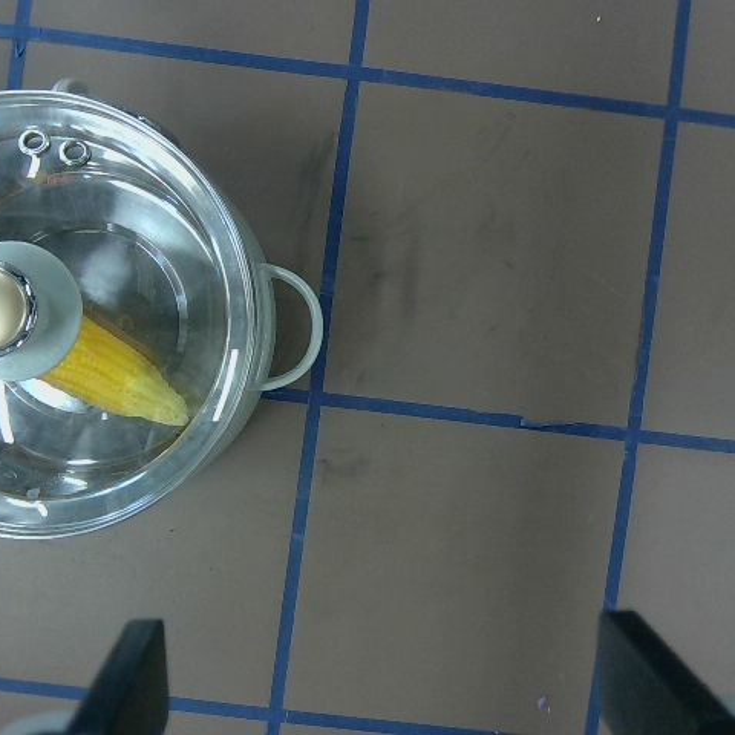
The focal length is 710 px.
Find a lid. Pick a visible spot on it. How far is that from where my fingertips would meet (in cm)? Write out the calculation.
Where the fingertips would meet: at (377, 628), depth ≈ 16.0 cm
Lid: at (32, 251), depth ≈ 34.5 cm
Forward = object depth − fingertip depth = 34.5 − 16.0 = 18.5 cm
Right of the fingertips ≈ -15.5 cm
Down from the fingertips ≈ -11.4 cm
Distance = √(forward² + right² + down²) = √(18.5² + (-15.5)² + (-11.4)²) = 26.7 cm
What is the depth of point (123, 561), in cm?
52.2
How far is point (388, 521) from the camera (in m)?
0.525
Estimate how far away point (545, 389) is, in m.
0.525
